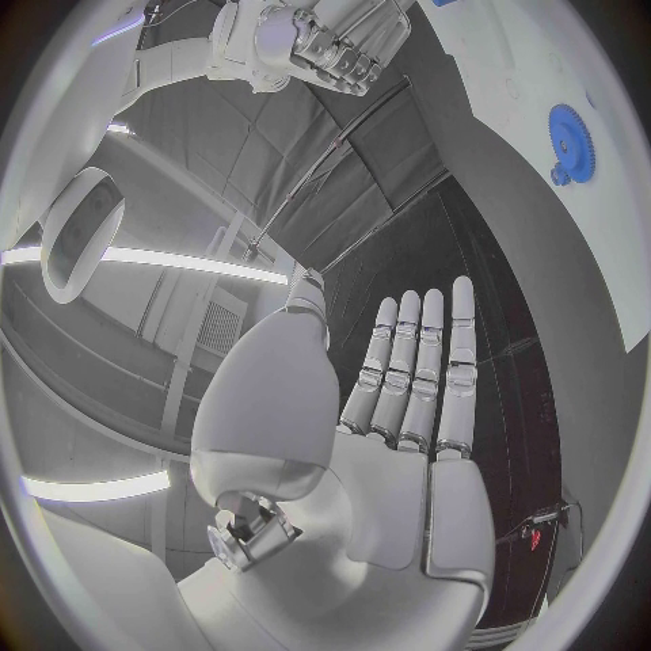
Estimate the camera's range to point <265, 200>. Round it.
107 cm
I'd like the distance from the camera to point <356, 227>. Round it.
124 cm
Say the depth of point <176, 362>. Round it.
143 cm
